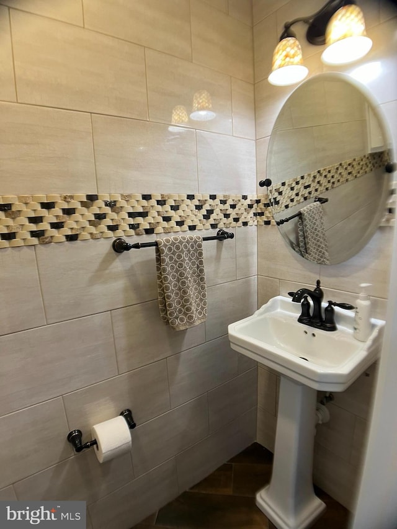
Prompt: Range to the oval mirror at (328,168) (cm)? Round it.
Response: around 103 centimeters

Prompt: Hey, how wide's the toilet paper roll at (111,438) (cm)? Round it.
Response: around 13 centimeters

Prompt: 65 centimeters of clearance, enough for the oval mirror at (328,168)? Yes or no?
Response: yes

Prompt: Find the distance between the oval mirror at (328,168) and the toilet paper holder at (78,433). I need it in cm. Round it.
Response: around 115 centimeters

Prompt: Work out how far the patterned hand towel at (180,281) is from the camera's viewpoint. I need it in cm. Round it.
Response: around 100 centimeters

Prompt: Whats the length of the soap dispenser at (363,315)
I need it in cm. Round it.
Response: around 18 centimeters

